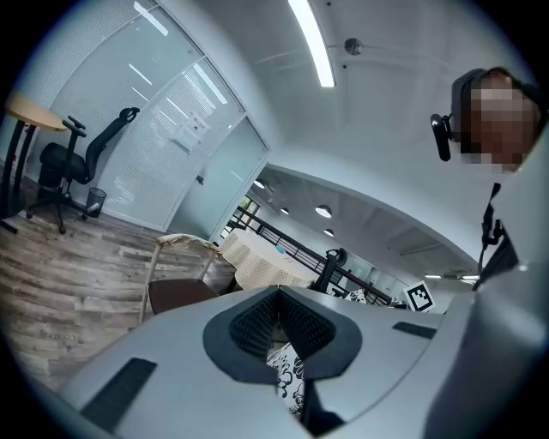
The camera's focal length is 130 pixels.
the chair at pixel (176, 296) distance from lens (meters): 0.49
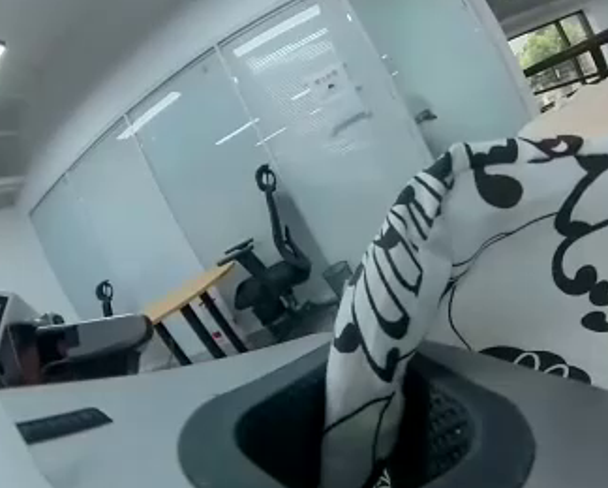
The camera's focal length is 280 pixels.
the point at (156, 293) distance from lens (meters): 3.02
